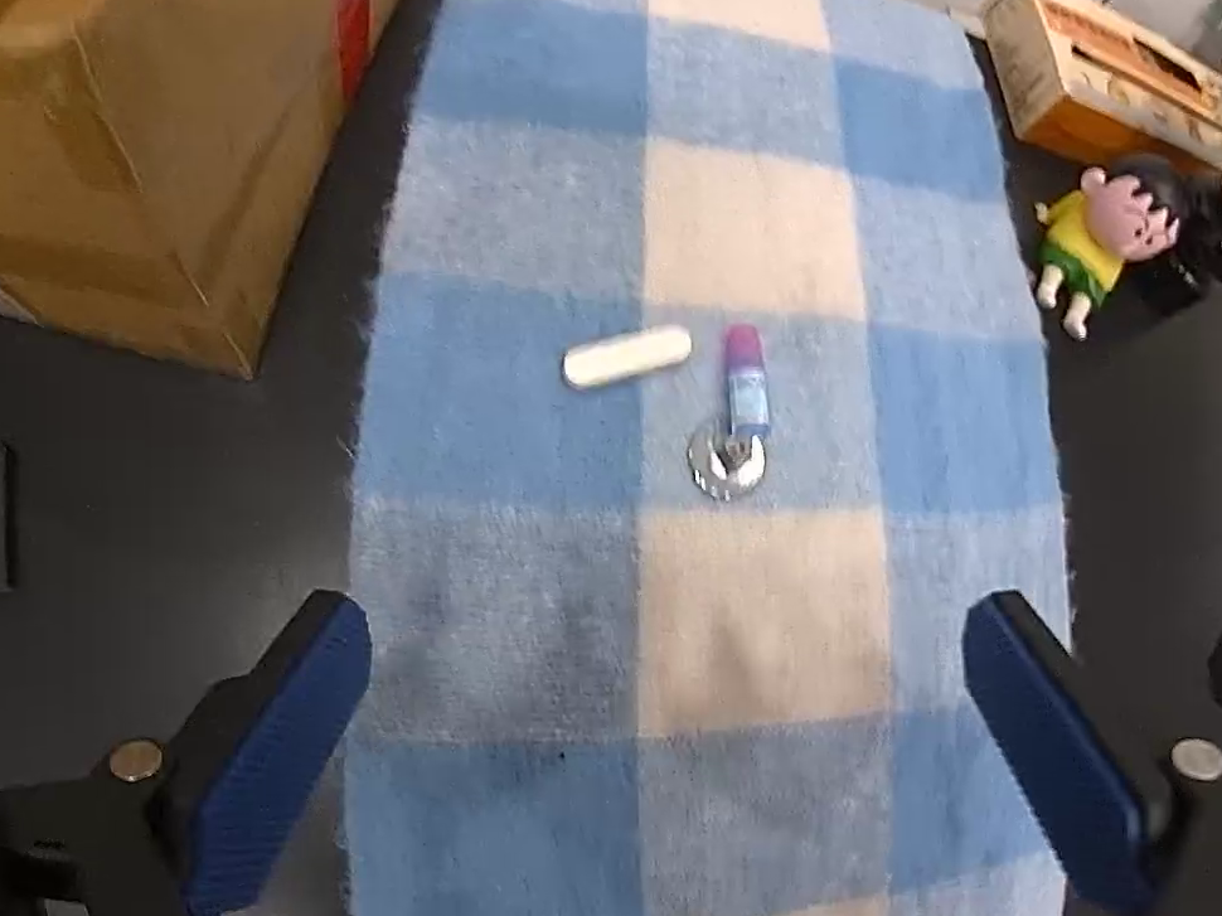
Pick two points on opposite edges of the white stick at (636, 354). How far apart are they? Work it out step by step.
Actual span: about 6.4 cm
Edge pixels: (561, 373), (691, 341)
Span in the image = sqrt((691 - 561)^2 + (373 - 341)^2) = 134 px
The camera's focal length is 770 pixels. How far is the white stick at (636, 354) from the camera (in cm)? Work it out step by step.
Distance from the camera = focal length * actual span / span in the image = 770 * 6.4 / 134 = 36.8 cm
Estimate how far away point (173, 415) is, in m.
0.294
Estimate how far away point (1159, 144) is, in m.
0.496
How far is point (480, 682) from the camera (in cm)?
29.8
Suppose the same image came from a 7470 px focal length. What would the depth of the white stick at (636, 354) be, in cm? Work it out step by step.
Distance from the camera = focal length * actual span / span in the image = 7470 * 6.4 / 134 = 356.8 cm
